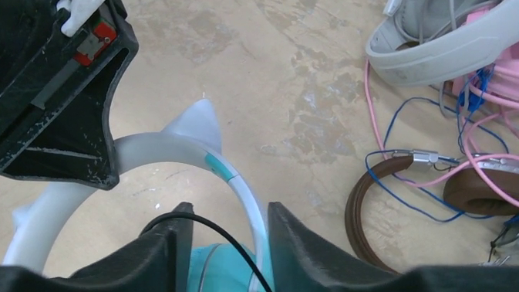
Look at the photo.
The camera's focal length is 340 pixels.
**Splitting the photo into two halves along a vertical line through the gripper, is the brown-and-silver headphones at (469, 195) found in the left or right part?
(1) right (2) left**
(1)

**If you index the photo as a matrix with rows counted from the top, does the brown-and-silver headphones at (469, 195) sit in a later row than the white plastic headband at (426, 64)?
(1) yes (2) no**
(1)

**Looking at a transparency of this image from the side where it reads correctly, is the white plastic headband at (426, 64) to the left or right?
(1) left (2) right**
(2)

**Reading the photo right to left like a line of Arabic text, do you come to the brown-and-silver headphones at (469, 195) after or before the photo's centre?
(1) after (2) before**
(2)

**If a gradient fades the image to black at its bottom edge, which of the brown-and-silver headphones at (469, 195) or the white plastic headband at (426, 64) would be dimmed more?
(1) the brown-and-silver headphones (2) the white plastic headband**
(1)

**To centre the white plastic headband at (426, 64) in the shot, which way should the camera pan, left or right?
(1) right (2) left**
(1)

